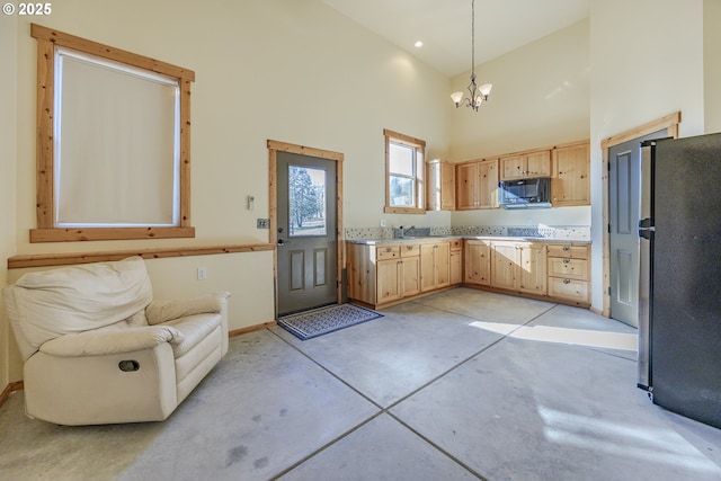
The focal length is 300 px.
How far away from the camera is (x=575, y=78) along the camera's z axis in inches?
185

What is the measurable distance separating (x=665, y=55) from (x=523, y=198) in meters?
2.27

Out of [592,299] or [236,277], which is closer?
[236,277]

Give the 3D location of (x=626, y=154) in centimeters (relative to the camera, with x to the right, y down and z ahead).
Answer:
(293, -94, 328)

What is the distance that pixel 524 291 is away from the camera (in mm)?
4613

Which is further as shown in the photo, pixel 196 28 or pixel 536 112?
pixel 536 112

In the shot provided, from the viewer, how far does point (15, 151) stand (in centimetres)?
223

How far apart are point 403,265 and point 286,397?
270 centimetres

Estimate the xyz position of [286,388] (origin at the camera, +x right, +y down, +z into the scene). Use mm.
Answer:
(-540, 1081, 2182)

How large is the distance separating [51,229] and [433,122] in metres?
5.70

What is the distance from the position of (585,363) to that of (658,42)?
3128mm

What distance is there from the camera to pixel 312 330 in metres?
3.33

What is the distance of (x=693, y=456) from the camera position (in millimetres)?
1511

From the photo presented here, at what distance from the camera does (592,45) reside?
148 inches

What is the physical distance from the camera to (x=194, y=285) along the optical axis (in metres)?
3.02

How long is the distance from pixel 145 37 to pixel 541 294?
5681 millimetres

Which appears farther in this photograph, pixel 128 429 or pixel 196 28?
pixel 196 28

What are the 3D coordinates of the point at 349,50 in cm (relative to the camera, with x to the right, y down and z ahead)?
(-16, -287, 448)

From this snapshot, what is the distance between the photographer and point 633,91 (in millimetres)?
3189

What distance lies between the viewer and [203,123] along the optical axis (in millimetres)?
3135

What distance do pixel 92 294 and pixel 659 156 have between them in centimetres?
385

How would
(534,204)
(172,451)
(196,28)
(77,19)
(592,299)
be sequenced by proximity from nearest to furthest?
(172,451), (77,19), (196,28), (592,299), (534,204)

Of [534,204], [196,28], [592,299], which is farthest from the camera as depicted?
[534,204]
